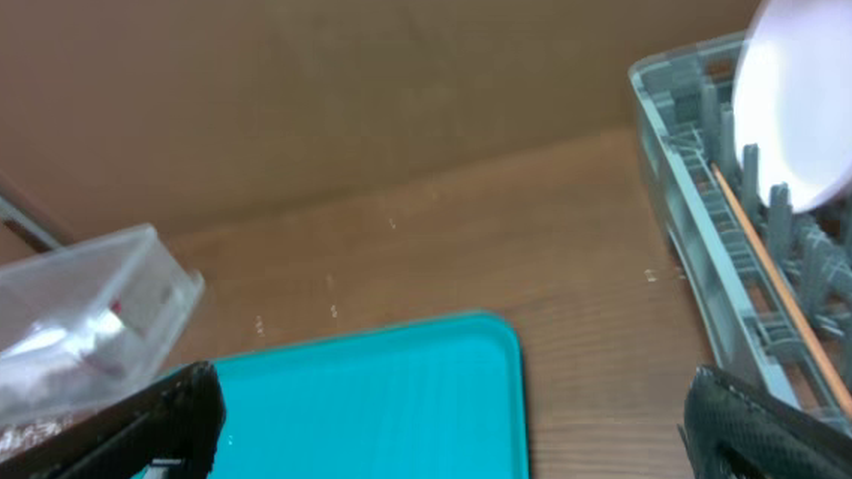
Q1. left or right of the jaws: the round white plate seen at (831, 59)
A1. right

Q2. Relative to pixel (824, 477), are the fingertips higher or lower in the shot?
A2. higher

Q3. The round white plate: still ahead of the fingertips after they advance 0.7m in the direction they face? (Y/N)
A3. N

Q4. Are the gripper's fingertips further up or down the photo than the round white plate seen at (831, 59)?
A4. down

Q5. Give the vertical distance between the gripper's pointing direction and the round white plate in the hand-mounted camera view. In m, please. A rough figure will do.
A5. up: 0.03m

